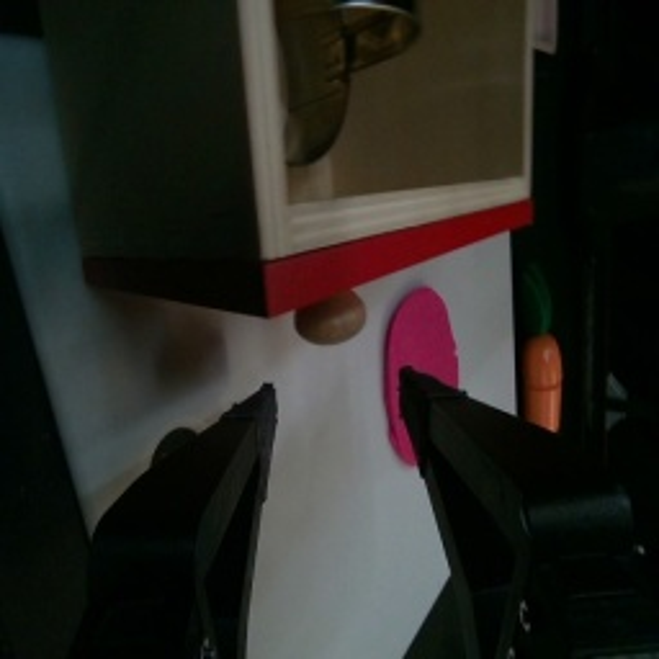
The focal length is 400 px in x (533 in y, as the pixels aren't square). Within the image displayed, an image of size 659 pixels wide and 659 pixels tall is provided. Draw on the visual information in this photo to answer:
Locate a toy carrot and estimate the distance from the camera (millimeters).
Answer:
(544, 382), 348 millimeters

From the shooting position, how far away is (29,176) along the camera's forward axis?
4.32 inches

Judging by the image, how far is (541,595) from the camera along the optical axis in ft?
0.227

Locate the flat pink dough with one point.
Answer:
[420,333]

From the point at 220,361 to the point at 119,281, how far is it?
0.171ft

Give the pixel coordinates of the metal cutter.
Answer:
(343, 57)

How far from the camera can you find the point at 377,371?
8.67 inches

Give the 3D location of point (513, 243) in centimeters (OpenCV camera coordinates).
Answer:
(15.8, -6.0, 34.8)

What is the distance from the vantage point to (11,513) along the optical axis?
113mm

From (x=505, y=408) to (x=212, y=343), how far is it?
27.5 centimetres

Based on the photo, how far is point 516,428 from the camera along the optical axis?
0.096m

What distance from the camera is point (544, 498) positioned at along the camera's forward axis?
7.3 centimetres

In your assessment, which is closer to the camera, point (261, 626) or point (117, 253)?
point (117, 253)

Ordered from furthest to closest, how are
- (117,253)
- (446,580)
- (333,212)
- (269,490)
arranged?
1. (446,580)
2. (269,490)
3. (117,253)
4. (333,212)

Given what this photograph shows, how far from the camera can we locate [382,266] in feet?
0.308

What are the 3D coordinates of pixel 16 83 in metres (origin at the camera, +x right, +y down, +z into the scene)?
(-0.085, -0.051, 0.108)

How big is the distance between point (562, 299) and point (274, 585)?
0.414 metres

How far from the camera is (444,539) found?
11.4 centimetres

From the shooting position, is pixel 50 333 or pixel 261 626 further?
pixel 261 626

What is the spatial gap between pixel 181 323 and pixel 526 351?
306mm
